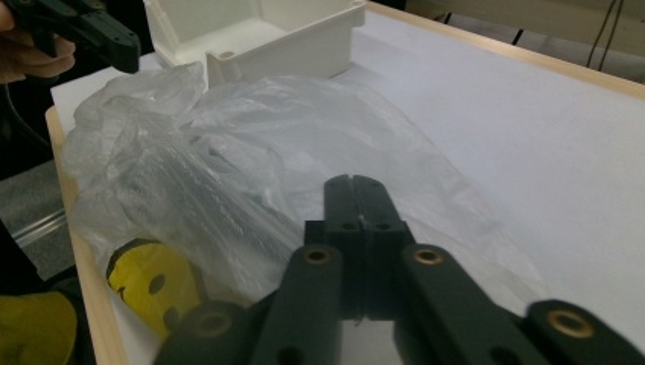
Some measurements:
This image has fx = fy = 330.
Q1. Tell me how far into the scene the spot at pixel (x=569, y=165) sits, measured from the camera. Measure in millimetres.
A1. 286

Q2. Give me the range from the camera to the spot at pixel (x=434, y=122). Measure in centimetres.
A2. 35

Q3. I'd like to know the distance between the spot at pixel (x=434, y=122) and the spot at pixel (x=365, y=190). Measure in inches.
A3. 10

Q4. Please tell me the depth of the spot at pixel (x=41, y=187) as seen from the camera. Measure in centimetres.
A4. 134

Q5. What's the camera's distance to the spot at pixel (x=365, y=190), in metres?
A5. 0.11

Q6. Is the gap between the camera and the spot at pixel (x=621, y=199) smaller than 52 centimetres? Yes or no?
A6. yes

